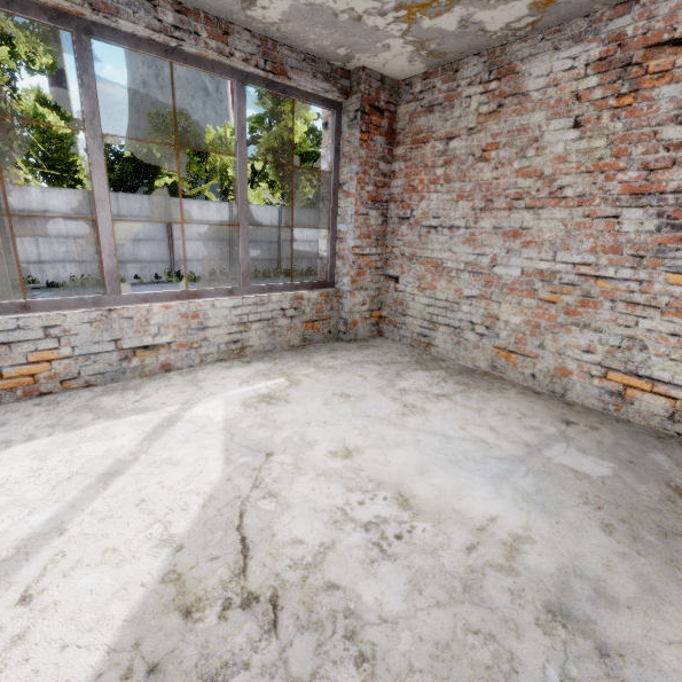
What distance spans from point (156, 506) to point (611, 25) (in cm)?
463

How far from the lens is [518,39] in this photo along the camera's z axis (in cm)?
336

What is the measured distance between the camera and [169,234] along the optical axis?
16.7m

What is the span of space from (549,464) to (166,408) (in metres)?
2.87

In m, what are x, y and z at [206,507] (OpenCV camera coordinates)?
(-0.72, 0.89, 1.96)

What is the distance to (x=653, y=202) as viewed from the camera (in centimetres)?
285

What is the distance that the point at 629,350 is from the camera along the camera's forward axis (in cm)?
311

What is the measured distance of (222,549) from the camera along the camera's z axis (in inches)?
67.5

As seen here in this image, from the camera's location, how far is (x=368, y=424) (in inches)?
114

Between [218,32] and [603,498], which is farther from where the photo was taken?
[218,32]

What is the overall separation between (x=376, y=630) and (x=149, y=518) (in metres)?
1.22

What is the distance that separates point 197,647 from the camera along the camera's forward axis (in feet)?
4.32

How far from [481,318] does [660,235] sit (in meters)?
1.61

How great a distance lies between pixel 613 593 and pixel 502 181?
339 centimetres

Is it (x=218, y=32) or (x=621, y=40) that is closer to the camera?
(x=621, y=40)

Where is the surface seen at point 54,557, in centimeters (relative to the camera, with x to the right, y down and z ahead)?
(-128, 97, 162)

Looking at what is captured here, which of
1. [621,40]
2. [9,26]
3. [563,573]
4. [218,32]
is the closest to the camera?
[563,573]

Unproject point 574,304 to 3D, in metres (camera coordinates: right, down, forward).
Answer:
(2.11, -0.33, 3.36)

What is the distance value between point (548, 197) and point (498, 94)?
1.16 metres

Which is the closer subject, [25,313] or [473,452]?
[473,452]

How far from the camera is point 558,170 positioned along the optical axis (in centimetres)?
329

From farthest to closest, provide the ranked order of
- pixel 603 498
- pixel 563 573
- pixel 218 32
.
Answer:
pixel 218 32 → pixel 603 498 → pixel 563 573

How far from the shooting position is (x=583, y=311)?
332 centimetres
